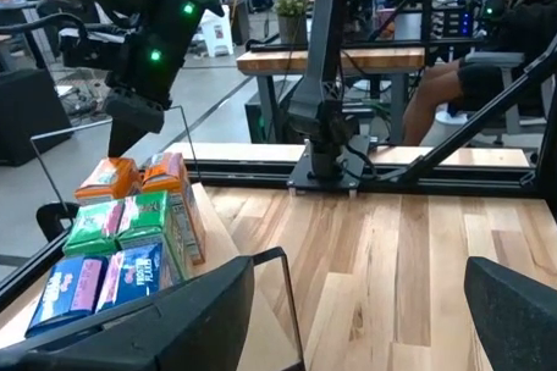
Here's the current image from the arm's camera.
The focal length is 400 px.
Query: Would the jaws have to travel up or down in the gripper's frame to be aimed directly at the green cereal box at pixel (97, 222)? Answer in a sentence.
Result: For pointing at the green cereal box at pixel (97, 222), the required vertical shift in the tool frame is down.
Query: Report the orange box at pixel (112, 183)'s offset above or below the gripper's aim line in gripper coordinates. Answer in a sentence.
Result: The up/down offset of the orange box at pixel (112, 183) from the tool axis, in the gripper's frame, is 6.5 centimeters down.
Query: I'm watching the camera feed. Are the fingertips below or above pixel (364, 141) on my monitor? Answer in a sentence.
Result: The fingertips appear below pixel (364, 141) in the photo.
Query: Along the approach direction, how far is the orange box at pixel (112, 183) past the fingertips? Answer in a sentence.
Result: In the gripper's forward direction, the gap from the tips to the orange box at pixel (112, 183) measures 30.8 centimeters.
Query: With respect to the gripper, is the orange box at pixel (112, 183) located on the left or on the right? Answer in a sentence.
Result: From the hand's current position, the orange box at pixel (112, 183) is to the left.
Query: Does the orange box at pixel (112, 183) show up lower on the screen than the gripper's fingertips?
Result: No.
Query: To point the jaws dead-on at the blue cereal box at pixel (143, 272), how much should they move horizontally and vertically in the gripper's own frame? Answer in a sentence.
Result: The in-plane displacement from the gripper axis to the blue cereal box at pixel (143, 272) amounts to 15.1 centimeters left and 9.3 centimeters down.
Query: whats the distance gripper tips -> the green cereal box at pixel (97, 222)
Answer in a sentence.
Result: The distance from the fingertips to the green cereal box at pixel (97, 222) is 33.7 centimeters.
